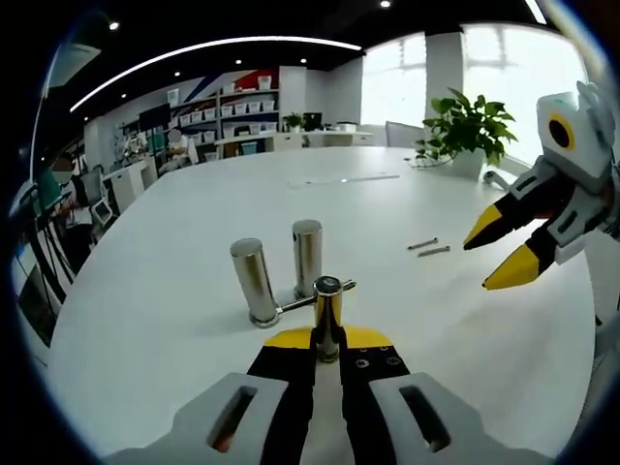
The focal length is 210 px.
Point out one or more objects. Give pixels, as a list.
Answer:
- thin cotter pin (301, 303)

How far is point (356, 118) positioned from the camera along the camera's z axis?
12.969 ft

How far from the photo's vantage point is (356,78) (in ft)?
11.570

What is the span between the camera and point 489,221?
13.6 centimetres

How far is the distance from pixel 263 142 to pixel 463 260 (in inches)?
180.67

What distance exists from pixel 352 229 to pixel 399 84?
3.716 meters

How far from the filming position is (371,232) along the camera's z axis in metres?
0.254

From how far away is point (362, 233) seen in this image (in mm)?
252

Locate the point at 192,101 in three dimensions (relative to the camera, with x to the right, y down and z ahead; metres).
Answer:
(-3.043, -3.189, 3.245)

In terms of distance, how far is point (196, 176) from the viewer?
567 millimetres

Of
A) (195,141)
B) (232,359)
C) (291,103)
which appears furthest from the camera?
(291,103)

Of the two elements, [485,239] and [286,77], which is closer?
[485,239]

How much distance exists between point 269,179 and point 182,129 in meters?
5.106

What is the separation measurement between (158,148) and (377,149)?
3844 millimetres

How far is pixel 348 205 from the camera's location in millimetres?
329

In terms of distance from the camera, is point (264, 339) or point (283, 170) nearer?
point (264, 339)

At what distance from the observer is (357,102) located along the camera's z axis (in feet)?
12.211

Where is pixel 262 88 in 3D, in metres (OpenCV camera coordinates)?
(-1.442, -3.545, 3.761)
